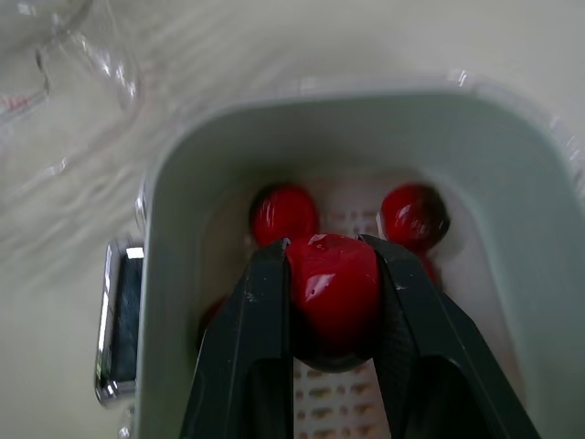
Input: is the camera less than 200 mm away from the spot at pixel (288, 219)
Write 1 for yes and 0 for no.
Output: 1
Input: is the camera less than 80 mm away from the spot at pixel (242, 319)
Write 1 for yes and 0 for no.
Output: 1
Input: is the camera less than 100 mm away from the spot at pixel (478, 336)
Write 1 for yes and 0 for no.
Output: 1
Input: is the camera less than 100 mm away from the spot at pixel (8, 116)
Write 1 for yes and 0 for no.
Output: 0
Input: is the camera less than 200 mm away from the spot at pixel (249, 269)
Write 1 for yes and 0 for no.
Output: 1
